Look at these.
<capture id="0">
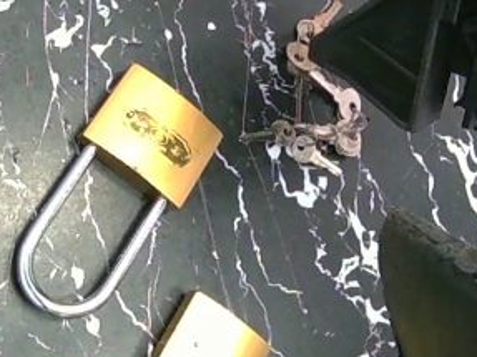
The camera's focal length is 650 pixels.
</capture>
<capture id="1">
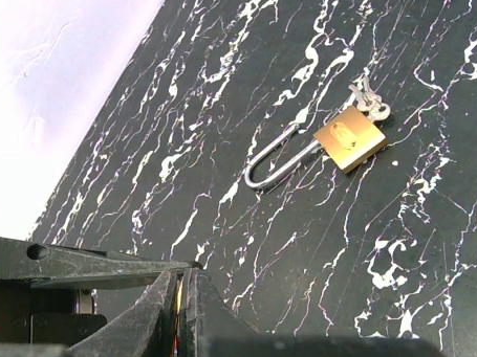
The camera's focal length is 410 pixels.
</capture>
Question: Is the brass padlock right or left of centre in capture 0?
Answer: left

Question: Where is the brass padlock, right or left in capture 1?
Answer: right

